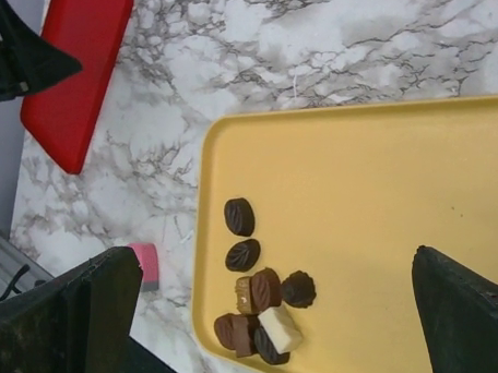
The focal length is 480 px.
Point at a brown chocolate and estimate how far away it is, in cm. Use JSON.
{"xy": [263, 284], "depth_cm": 39.6}
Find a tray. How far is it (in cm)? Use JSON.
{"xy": [370, 180], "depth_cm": 35.2}
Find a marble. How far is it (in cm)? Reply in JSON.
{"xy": [276, 26], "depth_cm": 42.1}
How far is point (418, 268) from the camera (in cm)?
14.0
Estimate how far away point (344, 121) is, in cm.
36.9
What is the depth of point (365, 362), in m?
0.348
